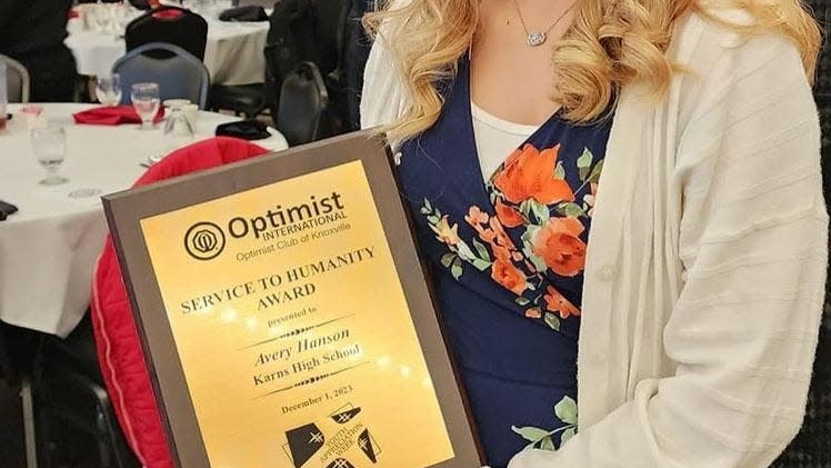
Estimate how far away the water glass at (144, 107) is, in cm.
351.8
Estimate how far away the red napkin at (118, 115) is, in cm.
370.5
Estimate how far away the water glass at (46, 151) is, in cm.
299.2
